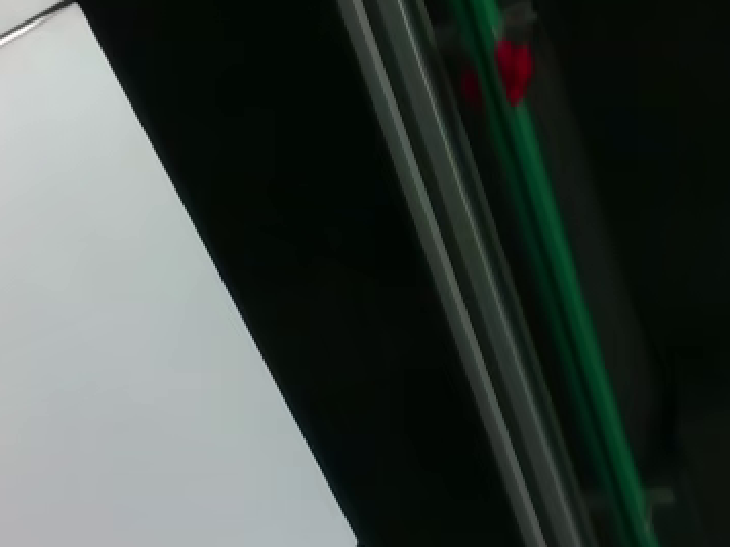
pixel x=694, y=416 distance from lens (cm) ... 235.6
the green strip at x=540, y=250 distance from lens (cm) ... 208.8
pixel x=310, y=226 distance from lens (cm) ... 230.5
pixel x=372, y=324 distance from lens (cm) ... 237.3
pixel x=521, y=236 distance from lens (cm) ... 208.6
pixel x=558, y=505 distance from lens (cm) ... 219.1
